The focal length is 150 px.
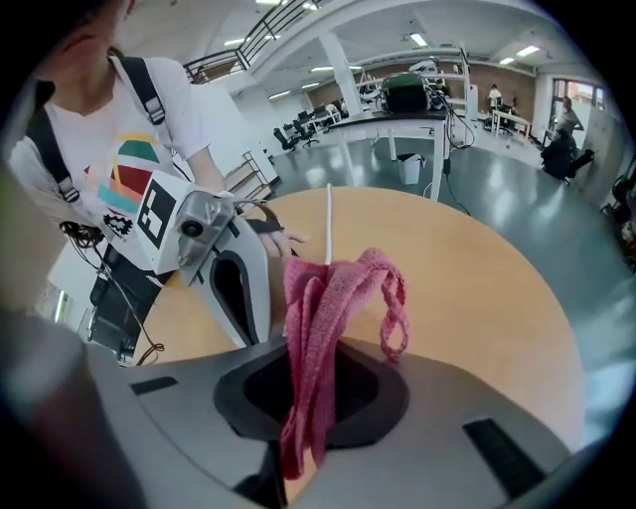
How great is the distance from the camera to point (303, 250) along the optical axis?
0.24 metres

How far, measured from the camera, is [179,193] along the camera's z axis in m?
0.09

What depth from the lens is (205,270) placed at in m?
0.12

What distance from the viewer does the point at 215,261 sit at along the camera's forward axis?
117mm

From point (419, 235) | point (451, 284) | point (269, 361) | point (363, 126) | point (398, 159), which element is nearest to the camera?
point (269, 361)

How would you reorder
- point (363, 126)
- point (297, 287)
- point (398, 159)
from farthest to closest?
point (398, 159), point (363, 126), point (297, 287)

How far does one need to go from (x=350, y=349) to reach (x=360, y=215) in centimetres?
19.8

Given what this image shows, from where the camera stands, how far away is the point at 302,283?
0.10 m

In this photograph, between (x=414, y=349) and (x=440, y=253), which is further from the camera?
(x=440, y=253)

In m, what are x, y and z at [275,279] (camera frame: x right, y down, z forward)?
(-0.028, 0.013, 0.107)

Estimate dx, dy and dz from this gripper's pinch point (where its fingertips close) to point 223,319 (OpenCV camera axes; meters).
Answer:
(-0.072, -0.002, 0.009)

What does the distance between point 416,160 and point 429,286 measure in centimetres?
162.1

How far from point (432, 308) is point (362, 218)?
6.10 inches

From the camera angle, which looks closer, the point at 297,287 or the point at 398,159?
the point at 297,287

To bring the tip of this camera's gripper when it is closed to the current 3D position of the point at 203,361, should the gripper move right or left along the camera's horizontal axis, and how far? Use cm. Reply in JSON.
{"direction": "left", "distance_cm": 4.7}

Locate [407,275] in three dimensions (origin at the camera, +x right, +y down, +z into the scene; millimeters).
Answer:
(102, 16, 149)

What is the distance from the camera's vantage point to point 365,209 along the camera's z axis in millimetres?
228

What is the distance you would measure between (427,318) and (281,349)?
134 mm

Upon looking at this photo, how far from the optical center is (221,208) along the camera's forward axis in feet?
0.34

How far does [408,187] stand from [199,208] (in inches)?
68.26

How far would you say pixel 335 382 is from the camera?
0.08 m

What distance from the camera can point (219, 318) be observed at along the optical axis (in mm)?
117

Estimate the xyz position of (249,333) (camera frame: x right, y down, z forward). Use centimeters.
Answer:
(-4.9, 5.6, 10.5)

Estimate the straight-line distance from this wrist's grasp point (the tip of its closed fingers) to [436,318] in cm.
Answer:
12.4

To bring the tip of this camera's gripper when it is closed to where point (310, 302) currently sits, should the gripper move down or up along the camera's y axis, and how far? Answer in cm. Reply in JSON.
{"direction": "up", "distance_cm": 2.9}

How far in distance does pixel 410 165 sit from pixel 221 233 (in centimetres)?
168.3

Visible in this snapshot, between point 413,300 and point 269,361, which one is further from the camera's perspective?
point 413,300
